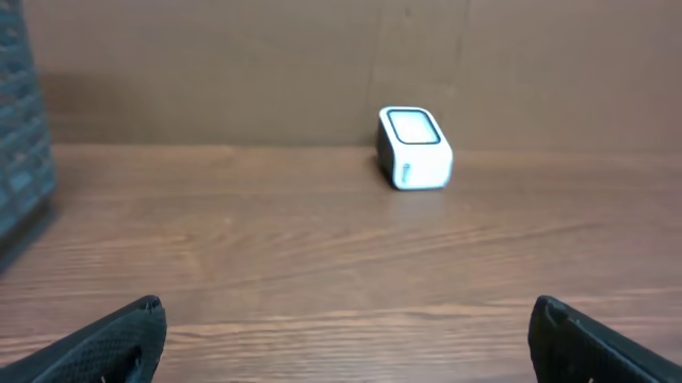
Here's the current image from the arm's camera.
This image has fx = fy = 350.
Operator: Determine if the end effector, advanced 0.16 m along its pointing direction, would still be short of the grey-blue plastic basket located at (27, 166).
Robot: Yes.
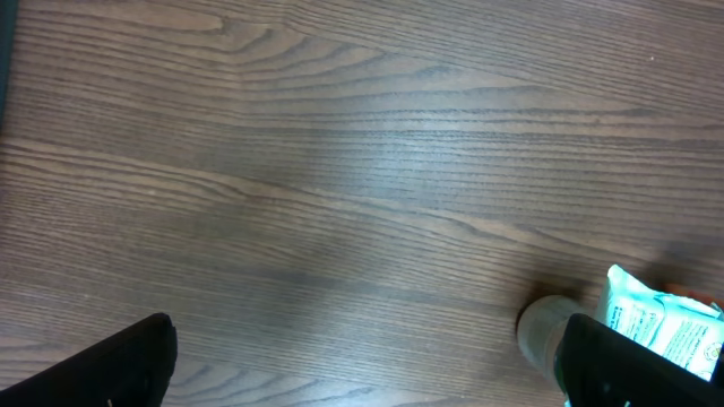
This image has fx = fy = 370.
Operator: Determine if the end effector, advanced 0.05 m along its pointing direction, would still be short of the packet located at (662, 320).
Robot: Yes.
